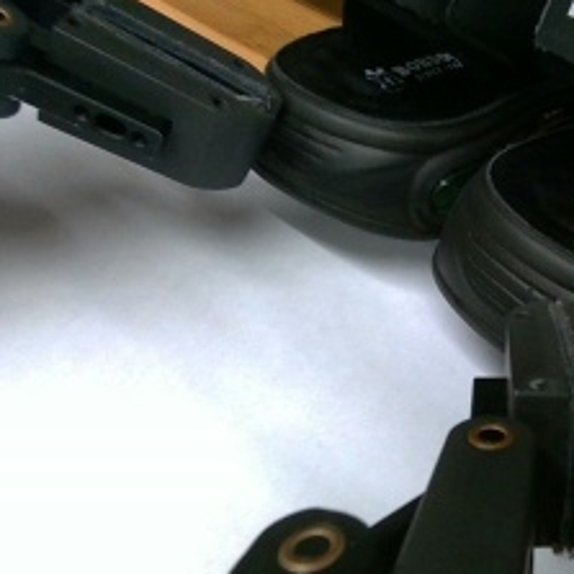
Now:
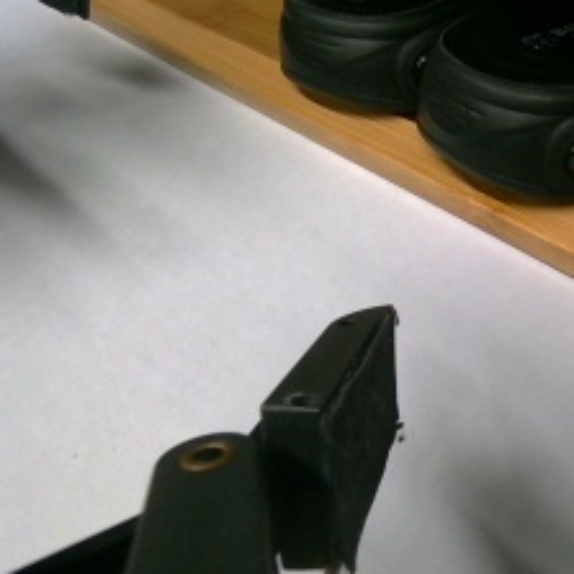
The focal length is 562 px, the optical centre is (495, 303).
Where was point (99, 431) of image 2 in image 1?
[193, 566]
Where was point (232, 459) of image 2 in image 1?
on the gripper
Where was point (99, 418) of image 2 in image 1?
[190, 548]
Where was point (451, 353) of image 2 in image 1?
out of view
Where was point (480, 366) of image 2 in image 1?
out of view
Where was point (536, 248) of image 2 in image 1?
out of view
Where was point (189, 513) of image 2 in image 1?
on the gripper
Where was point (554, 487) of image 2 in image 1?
out of view
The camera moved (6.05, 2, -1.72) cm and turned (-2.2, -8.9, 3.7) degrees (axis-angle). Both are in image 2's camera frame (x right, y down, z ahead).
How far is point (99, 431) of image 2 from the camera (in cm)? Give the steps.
In image 1: (193, 566)
Lens distortion: small
With the camera's turn undone = (193, 566) rotated by (2.2, 8.9, -3.7) degrees = (317, 539)
Parallax in x = 317 - 99 = 218 px
Pixels from centre = 317 - 495 = -178 px
Depth = (focal length * move right - pixels from centre * move ahead) / parallax = (562 * 6.05 - (-178) * (-1.72)) / 218 = (3400.1 - 306.16) / 218 = 3093.94 / 218 = 14.2 cm
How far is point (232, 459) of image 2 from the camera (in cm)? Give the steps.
In image 1: it moves with the camera, so can't triangulate
Depth by eye: about 6.2 cm
